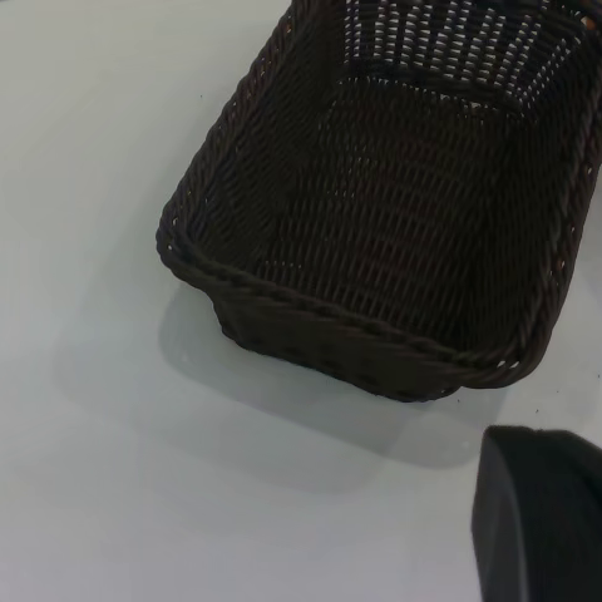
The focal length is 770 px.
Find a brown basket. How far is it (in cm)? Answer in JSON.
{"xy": [376, 213], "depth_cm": 50.9}
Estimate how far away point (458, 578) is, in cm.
40.1
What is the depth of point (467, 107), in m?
0.56
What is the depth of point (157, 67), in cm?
61.9
